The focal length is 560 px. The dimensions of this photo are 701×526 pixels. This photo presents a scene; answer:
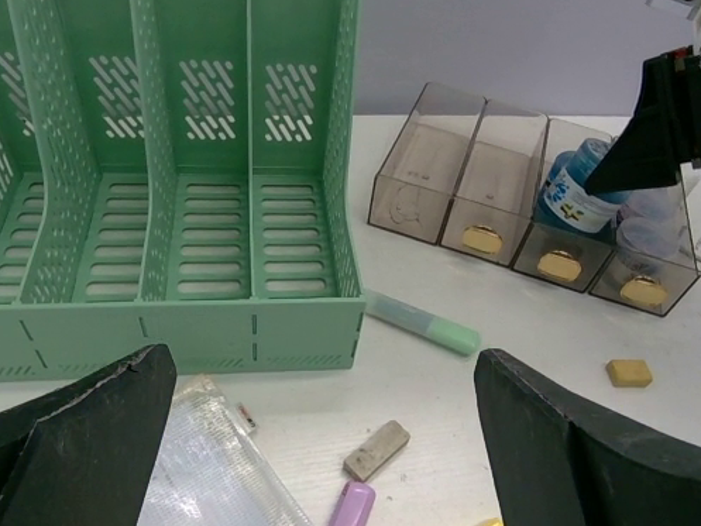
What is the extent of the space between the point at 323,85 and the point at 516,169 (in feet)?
0.94

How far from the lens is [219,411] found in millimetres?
416

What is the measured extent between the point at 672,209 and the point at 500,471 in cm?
57.6

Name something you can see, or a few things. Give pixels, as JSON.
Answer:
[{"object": "clear plastic sleeve", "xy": [233, 518]}]

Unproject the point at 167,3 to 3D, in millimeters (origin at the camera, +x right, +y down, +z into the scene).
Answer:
(-157, -221, 481)

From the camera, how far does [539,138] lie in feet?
2.34

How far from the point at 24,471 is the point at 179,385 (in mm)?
363

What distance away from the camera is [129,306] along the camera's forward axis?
1.238 ft

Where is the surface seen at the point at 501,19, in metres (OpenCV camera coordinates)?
(0.186, -0.300, 0.702)

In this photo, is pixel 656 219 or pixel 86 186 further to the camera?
pixel 656 219

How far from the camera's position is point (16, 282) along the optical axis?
48.4cm

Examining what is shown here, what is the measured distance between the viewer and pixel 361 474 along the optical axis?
0.39m

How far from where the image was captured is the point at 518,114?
28.14 inches

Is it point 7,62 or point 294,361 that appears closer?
point 294,361

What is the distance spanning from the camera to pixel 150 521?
35.6 centimetres

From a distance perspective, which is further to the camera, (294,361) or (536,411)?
(294,361)

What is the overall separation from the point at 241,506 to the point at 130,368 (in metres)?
0.29

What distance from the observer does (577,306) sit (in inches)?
21.77
